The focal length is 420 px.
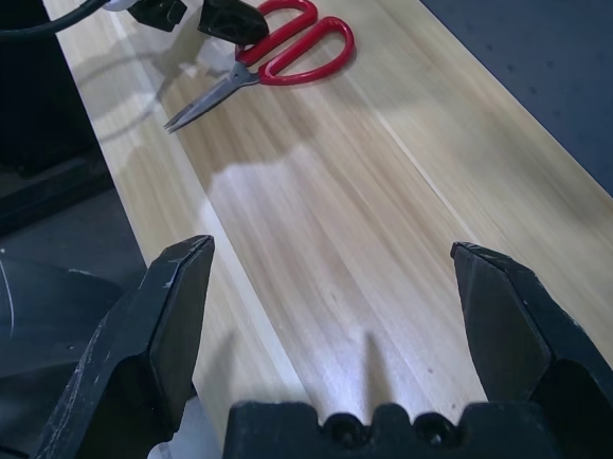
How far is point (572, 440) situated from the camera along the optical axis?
0.255 ft

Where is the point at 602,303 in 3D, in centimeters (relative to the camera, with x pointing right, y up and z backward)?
(17.9, -4.4, -25.4)

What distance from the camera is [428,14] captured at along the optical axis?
0.361 metres

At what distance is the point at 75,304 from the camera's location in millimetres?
366

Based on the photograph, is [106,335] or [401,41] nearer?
[106,335]

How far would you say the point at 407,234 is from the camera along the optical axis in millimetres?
274

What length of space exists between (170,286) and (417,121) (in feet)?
0.869

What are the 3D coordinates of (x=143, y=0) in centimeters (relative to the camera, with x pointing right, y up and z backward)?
(-11.1, 15.7, -28.3)

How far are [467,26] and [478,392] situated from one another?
0.888 feet

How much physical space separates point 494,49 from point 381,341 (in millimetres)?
235

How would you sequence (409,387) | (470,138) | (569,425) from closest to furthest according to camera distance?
(569,425) → (409,387) → (470,138)

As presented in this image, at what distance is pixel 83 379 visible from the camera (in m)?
0.071

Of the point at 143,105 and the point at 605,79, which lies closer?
the point at 605,79

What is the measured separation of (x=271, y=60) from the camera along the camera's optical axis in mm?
332

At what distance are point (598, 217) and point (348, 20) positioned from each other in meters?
0.246

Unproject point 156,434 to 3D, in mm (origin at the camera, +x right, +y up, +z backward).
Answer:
(-32, -43, -87)

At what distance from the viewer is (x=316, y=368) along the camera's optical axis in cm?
23.7

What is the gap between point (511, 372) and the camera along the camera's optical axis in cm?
9.2

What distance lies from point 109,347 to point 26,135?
99.6cm

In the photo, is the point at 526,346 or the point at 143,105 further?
the point at 143,105

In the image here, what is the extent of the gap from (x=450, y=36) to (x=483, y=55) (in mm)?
37

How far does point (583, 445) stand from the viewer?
0.246 feet

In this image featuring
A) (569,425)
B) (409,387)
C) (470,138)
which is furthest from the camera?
(470,138)
